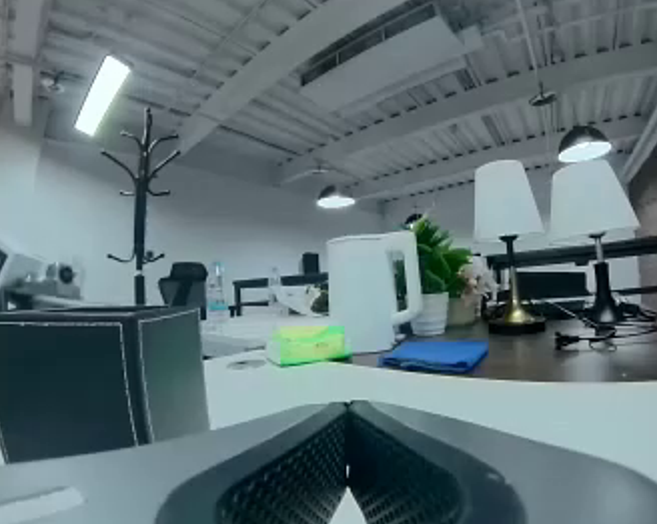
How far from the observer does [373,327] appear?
0.60m

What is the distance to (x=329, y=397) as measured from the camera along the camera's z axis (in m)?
0.36

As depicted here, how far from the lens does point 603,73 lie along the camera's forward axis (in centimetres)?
205.8

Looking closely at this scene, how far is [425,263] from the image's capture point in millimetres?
754

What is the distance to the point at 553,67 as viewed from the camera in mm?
2389

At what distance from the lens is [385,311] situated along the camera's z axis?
604 millimetres

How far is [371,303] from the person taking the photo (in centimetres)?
60.9

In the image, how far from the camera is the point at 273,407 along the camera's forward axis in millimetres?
340
